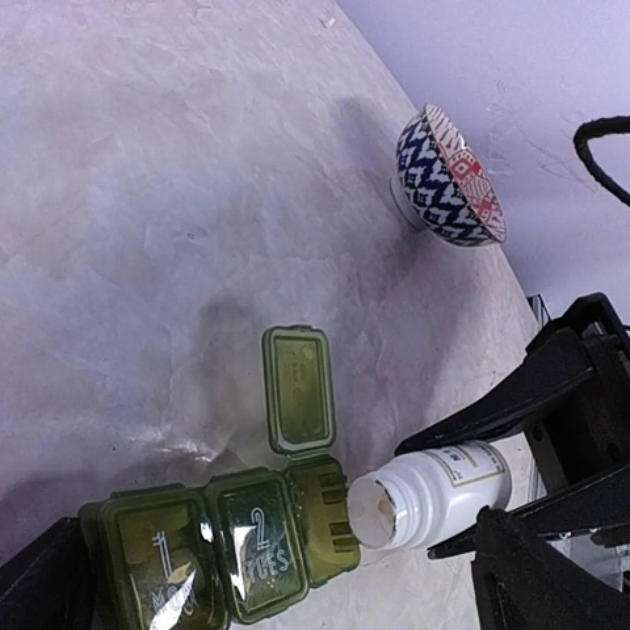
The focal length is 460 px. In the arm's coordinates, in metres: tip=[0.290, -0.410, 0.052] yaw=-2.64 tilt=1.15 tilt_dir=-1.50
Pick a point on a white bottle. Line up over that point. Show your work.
White bottle: at (424, 498)
Going straight down, the gripper lands at: (228, 547)
Gap right in the image ≈ 0.054 m
Gap up in the image ≈ 0.013 m
Image right, in the arm's axes = (cos(yaw), sin(yaw)) = (cos(-2.64), sin(-2.64)) = (-0.877, -0.481)
Image up, in the arm's axes = (-sin(yaw), cos(yaw)) = (0.481, -0.877)
Move = gap right × image right + gap up × image up = 0.054 × (-0.877, -0.481) + 0.013 × (0.481, -0.877) = (-0.041, -0.037) m
New position = tip + move = (0.290, -0.410) + (-0.041, -0.037) = (0.249, -0.447) m
Distance to move = √((-0.041)² + (-0.037)²) = 0.055 m
Already lined up (within 0.02 m)? 0.055 ≥ 0.02, so no
